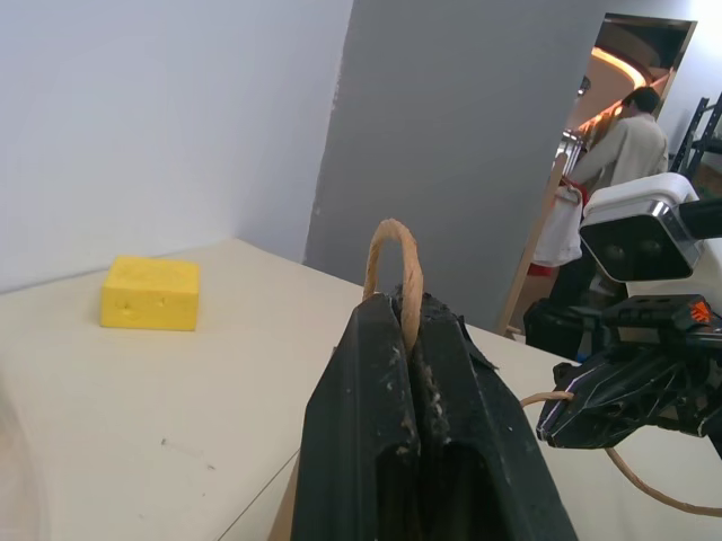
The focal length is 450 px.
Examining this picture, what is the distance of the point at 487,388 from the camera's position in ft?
0.21

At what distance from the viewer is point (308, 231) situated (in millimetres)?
1001

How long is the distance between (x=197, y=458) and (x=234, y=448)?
0.03m

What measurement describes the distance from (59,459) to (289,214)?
66.3 cm

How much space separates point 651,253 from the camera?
0.18 metres

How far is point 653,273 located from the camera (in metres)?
0.19

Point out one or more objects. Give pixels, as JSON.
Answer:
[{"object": "person", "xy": [626, 141]}]

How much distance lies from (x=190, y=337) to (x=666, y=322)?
0.43 meters

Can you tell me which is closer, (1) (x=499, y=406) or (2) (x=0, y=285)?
(1) (x=499, y=406)

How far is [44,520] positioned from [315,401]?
297 millimetres

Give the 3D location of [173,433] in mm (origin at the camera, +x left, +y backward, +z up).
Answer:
(148, -347, -128)

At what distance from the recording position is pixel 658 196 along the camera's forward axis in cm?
18.0

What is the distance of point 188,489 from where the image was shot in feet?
1.00

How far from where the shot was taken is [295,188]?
90.2 centimetres

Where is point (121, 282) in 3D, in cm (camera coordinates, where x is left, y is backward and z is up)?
(24.7, -45.6, -1.2)

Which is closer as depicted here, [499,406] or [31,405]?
[499,406]

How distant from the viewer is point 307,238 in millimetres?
1004

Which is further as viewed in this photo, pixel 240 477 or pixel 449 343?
pixel 240 477
